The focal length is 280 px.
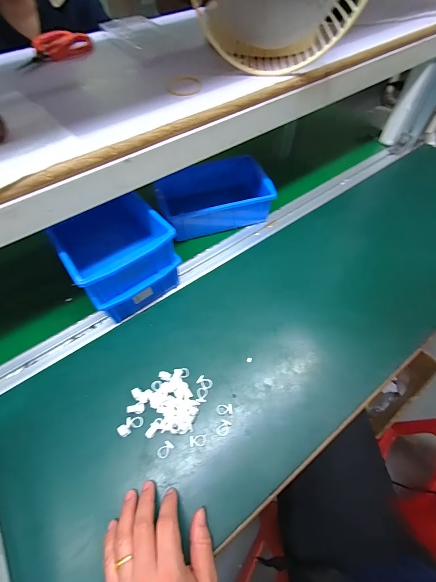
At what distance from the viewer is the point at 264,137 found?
2.750ft

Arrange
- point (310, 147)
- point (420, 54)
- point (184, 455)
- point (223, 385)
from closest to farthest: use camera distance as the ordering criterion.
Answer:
1. point (184, 455)
2. point (223, 385)
3. point (420, 54)
4. point (310, 147)

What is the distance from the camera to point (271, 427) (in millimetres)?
354

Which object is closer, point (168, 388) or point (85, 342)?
point (168, 388)

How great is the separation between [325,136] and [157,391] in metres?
0.833

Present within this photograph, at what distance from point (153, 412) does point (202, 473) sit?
0.092 m

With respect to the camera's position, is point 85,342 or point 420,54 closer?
point 85,342

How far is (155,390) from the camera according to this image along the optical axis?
359 mm

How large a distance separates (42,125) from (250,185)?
0.366 meters

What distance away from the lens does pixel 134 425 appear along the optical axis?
34.5cm

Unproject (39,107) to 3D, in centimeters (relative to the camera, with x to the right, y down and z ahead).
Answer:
(-19.7, -20.2, 31.2)

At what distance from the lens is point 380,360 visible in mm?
523

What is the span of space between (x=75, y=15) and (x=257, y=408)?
0.983 m

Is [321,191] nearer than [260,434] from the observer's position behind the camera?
No

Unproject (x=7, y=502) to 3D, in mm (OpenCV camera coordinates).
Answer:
(-257, 258, 340)

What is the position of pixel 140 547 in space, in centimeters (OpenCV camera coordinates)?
(-7.3, 23.9, 25.9)

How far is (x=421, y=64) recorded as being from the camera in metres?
0.551

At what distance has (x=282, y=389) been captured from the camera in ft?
1.220

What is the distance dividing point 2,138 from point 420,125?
76.0cm

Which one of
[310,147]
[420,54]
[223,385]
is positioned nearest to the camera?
[223,385]

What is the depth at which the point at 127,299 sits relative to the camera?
1.278 ft

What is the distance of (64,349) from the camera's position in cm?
41.0

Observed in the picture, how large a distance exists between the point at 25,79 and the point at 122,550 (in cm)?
53.5
